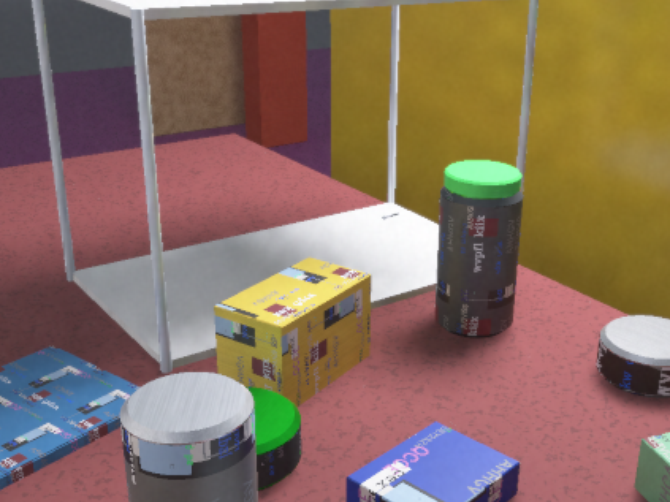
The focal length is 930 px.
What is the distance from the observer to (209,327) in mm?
811

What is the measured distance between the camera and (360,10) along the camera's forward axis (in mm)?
1395

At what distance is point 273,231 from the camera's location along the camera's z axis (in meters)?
1.020

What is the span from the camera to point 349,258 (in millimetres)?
950

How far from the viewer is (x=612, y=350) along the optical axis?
0.714 meters

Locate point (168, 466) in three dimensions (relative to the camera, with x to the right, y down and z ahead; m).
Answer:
(-0.079, 0.104, 0.459)

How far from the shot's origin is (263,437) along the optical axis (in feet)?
1.982

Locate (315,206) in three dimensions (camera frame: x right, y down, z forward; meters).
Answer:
(-0.022, -0.053, 1.120)

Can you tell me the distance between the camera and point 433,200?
1.346 meters

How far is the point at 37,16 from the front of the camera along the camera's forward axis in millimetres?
827

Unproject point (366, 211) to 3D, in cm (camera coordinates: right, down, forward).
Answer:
(3.7, -4.6, 108.3)

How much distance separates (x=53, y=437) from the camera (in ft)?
2.150
